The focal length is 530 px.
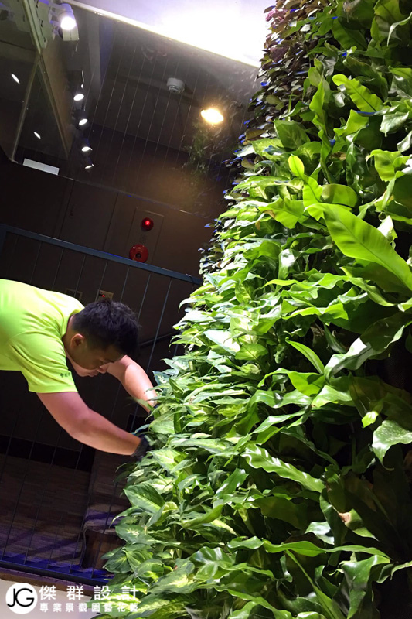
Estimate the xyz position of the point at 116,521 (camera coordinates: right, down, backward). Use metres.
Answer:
(-0.47, 1.11, -2.77)

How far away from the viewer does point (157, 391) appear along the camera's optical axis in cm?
228

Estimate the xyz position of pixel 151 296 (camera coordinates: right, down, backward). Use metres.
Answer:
(-0.43, -0.10, -4.21)

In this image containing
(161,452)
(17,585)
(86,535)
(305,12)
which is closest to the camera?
(161,452)

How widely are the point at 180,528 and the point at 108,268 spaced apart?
3.13 m

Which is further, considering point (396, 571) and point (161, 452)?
point (161, 452)

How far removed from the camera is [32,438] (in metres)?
3.13

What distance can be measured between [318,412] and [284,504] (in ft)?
0.45

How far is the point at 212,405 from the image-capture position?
117 centimetres

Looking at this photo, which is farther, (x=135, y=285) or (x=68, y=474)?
(x=135, y=285)

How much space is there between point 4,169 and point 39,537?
2.46 meters

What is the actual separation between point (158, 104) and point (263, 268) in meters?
3.25

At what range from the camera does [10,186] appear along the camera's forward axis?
382 cm

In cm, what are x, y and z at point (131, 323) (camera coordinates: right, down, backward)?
(-33, 6, -235)

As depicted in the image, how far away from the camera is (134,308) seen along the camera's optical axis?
13.6 feet

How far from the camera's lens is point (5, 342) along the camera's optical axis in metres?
2.26

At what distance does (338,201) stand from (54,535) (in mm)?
2691

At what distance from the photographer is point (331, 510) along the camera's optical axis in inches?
26.1

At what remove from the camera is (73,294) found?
11.4 feet

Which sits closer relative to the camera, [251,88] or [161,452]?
[161,452]

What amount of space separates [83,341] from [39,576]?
120cm

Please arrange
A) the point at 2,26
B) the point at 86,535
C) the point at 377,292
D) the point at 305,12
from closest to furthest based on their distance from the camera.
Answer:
the point at 377,292 → the point at 305,12 → the point at 86,535 → the point at 2,26

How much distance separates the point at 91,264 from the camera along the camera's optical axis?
401cm
